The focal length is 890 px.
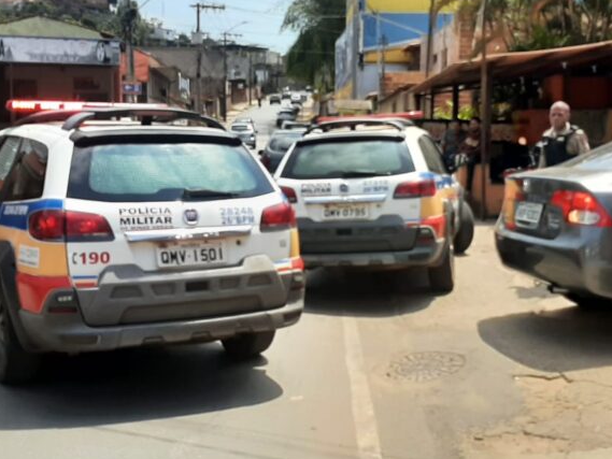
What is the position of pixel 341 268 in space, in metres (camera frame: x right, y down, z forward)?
(0.33, 0.36, 8.21)

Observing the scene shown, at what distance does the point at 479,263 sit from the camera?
10.6 m

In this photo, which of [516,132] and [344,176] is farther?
[516,132]

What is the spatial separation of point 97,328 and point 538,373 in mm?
2897

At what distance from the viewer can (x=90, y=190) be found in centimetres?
517

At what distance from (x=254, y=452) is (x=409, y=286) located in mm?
4893

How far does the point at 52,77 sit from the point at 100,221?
126ft

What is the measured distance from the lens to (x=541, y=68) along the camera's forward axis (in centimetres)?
1710

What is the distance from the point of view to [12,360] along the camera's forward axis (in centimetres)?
554

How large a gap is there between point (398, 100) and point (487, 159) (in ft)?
67.4

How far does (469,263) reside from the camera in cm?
1064

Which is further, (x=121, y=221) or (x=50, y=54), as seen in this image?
(x=50, y=54)

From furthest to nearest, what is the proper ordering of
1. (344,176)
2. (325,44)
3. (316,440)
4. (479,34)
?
1. (325,44)
2. (479,34)
3. (344,176)
4. (316,440)

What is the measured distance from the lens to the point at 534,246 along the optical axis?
6688mm

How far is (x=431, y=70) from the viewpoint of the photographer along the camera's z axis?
3394 centimetres

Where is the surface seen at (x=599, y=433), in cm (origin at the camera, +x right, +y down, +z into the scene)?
(160, 111, 485)

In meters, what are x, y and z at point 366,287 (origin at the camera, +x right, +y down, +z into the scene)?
(0.64, 0.62, 9.44)

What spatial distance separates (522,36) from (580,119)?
17.4 ft

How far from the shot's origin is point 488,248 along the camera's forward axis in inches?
467

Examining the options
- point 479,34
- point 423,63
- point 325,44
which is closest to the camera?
point 479,34

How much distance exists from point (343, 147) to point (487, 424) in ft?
12.9

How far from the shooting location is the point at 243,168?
5.79 m

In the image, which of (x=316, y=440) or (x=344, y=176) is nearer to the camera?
(x=316, y=440)
